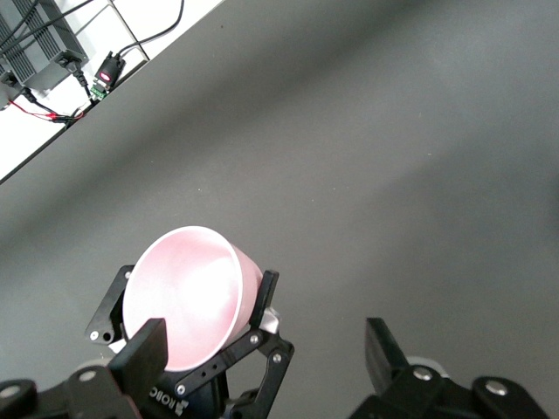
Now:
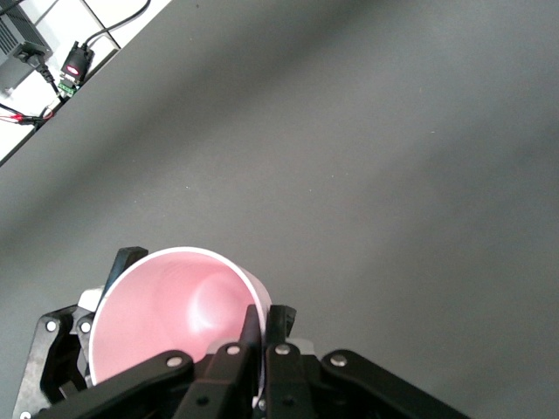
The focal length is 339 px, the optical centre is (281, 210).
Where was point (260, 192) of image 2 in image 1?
[266, 199]
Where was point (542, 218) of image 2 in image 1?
[529, 241]
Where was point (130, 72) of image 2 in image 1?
[156, 81]
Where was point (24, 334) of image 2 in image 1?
[37, 316]
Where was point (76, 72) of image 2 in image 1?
[108, 79]
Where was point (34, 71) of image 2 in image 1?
[71, 75]
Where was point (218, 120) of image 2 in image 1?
[233, 130]
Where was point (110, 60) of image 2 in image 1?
[139, 70]
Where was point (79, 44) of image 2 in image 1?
[113, 54]
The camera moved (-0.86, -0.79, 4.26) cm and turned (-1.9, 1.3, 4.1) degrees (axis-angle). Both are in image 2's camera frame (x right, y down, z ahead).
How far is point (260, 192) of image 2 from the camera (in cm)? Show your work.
Match in image 1: (266, 199)
Lens distortion: small
Without the rotation = (266, 199) rotated by (1.9, -1.3, -4.1) degrees = (257, 189)
Shift in x = 257 - 260 = -3 px, too small to triangulate
Estimated depth: about 56.8 cm
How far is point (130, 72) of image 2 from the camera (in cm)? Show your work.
Match in image 1: (156, 81)
Lens distortion: small
Without the rotation = (156, 81) rotated by (1.9, -1.3, -4.1) degrees = (136, 77)
Shift in x = 136 - 130 = 6 px, too small to triangulate
Estimated depth: about 55.6 cm
